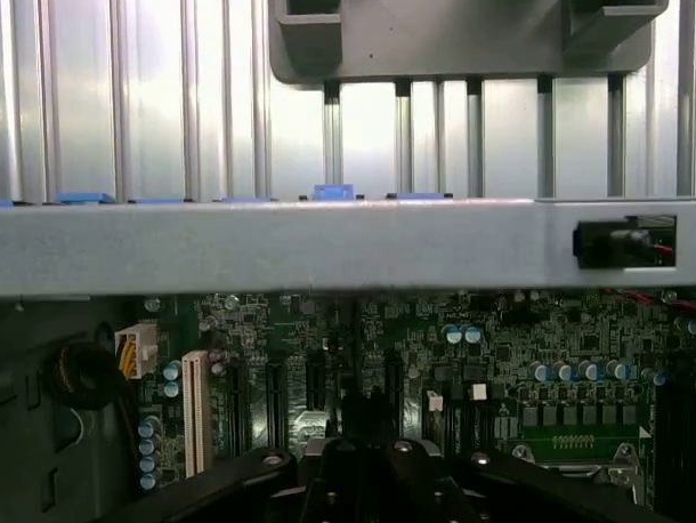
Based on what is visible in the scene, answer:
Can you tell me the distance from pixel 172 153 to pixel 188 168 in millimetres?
12

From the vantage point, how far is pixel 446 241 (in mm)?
84

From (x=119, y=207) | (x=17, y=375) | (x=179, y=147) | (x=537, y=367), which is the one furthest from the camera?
(x=179, y=147)

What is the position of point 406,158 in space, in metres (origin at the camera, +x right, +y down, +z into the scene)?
(0.033, -0.058, 0.255)

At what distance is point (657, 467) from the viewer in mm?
236

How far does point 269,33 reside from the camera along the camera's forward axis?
24.8cm

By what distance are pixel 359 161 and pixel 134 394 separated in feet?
0.572

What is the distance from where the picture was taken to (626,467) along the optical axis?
0.772 feet

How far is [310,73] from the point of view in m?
0.248

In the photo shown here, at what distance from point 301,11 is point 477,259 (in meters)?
0.200

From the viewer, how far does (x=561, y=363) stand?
0.231 meters

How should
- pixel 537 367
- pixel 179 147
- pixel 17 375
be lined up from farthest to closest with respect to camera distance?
pixel 179 147, pixel 537 367, pixel 17 375

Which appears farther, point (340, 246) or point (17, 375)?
point (17, 375)

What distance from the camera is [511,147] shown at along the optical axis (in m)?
0.254

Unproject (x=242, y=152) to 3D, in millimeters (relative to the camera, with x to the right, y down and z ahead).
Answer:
(-59, -61, 252)

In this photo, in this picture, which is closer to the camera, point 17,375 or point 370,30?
point 17,375

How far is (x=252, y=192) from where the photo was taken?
252 millimetres

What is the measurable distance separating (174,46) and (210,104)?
0.126ft

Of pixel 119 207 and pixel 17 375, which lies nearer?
pixel 119 207

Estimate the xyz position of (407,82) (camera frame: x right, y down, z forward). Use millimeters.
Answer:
(34, -100, 253)

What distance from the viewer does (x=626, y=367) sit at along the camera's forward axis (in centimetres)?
23.3

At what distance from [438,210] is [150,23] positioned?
24.4cm

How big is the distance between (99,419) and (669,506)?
29.6cm
